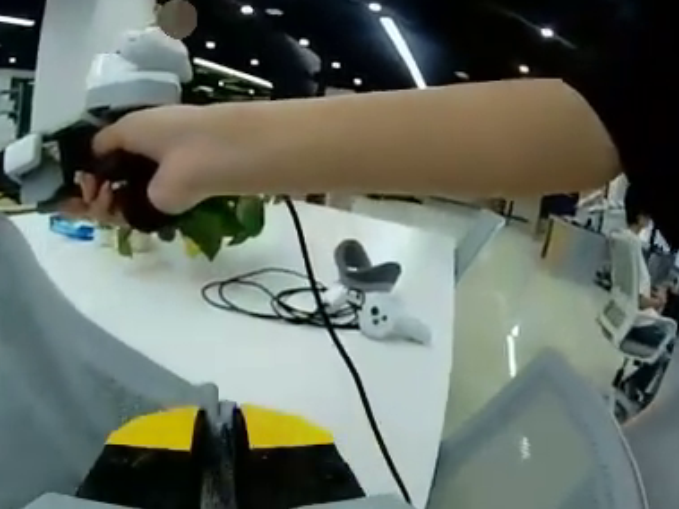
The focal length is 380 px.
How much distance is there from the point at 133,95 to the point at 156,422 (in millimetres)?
200

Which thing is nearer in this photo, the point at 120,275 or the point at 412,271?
the point at 120,275

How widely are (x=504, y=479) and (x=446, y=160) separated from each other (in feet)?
1.049

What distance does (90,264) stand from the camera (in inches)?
26.28

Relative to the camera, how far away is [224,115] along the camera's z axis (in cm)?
18.5

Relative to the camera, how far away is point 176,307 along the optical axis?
1.978 feet

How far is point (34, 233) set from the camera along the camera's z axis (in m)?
0.740

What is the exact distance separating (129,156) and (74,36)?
3626mm

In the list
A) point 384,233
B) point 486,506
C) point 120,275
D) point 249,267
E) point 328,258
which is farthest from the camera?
point 384,233

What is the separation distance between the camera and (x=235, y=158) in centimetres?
18.5

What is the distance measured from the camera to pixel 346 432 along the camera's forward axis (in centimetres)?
41.2

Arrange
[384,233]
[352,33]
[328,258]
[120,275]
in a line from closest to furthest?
[120,275]
[328,258]
[384,233]
[352,33]

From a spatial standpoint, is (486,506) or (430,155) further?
(486,506)

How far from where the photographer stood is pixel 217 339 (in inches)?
21.29

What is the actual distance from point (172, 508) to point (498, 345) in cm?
304.9

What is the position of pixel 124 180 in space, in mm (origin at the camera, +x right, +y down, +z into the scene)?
(-131, -46, 205)

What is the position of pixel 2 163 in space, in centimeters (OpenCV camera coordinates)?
(-21.3, -5.9, 16.8)

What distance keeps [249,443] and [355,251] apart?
834 mm

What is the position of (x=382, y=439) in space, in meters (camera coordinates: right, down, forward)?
(0.061, 0.213, 0.407)

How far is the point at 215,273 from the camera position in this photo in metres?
0.784

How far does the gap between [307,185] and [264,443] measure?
0.138 meters

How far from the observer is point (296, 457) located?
83mm

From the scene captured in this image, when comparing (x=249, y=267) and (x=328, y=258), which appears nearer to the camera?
(x=249, y=267)
